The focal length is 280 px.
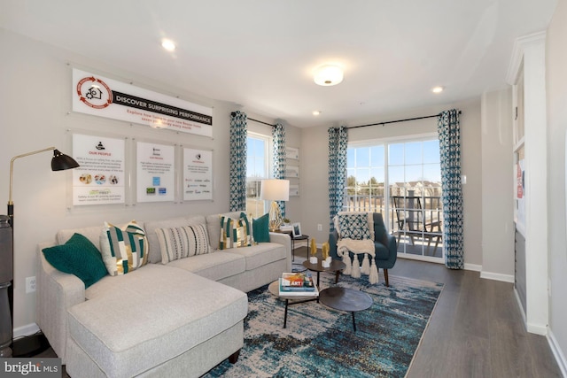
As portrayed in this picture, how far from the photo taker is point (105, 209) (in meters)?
3.00

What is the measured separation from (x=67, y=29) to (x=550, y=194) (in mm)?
4334

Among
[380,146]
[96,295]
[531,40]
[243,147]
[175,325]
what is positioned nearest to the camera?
[175,325]

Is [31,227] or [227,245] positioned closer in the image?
[31,227]

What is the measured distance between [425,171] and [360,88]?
205 centimetres

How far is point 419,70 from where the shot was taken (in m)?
3.18

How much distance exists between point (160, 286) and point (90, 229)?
42.3 inches

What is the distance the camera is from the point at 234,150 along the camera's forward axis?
429cm

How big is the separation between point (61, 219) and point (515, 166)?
512cm

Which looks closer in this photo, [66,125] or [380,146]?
[66,125]

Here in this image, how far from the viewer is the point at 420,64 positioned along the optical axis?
3.02 m

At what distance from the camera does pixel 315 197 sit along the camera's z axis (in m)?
5.88

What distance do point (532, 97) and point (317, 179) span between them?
12.3 ft

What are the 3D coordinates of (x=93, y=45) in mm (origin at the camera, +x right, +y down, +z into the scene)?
(-1800, -1360, 2627)

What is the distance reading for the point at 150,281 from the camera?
7.24 ft

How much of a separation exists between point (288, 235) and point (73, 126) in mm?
2738

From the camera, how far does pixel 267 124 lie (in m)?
5.11

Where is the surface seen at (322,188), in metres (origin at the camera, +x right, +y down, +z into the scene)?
(0.82, -0.02, 5.79)

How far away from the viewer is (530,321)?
247 cm

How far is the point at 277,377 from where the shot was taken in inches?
72.2

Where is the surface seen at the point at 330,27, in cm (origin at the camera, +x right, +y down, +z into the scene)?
(39, -136, 234)

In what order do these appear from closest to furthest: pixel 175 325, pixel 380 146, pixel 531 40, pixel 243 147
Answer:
pixel 175 325
pixel 531 40
pixel 243 147
pixel 380 146

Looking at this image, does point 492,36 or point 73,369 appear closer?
point 73,369
